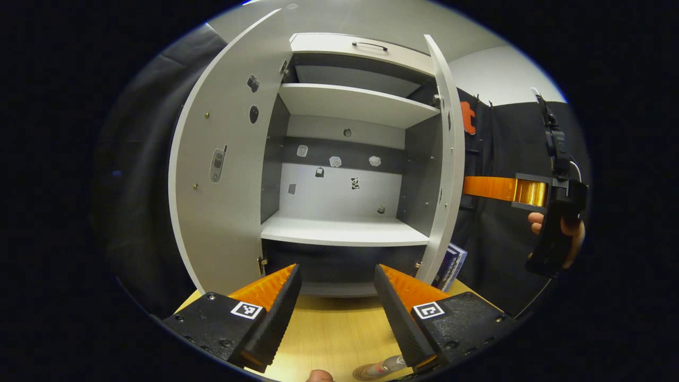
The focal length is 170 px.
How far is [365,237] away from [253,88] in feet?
1.43

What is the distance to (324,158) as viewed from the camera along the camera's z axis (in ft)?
2.03

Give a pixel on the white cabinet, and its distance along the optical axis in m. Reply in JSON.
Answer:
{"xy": [345, 231], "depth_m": 0.455}

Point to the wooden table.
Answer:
[329,329]

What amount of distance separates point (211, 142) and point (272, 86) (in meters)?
0.25

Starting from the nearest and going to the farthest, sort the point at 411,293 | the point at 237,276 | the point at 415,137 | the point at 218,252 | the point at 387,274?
the point at 411,293
the point at 387,274
the point at 218,252
the point at 237,276
the point at 415,137

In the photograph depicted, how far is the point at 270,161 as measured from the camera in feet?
1.50

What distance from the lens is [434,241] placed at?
355mm

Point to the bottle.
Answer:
(386, 366)

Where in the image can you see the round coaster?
(362, 373)

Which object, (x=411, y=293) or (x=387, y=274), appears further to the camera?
(x=387, y=274)

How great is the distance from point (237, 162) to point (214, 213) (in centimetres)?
10.3

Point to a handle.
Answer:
(368, 44)

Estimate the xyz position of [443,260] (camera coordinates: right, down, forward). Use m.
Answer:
(0.315, 0.229, 0.403)

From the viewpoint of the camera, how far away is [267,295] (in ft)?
0.28

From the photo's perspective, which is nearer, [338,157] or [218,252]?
[218,252]

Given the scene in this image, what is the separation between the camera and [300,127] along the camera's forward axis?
59.2 cm

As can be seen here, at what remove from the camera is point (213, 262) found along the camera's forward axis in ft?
0.55

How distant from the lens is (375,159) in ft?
2.07

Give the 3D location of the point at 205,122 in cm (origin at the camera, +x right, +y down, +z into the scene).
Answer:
(-15.0, -9.1, 12.9)

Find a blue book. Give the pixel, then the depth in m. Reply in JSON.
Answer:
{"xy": [451, 265], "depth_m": 0.374}

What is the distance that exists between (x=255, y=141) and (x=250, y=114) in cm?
6.5

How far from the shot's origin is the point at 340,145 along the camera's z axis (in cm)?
61.3
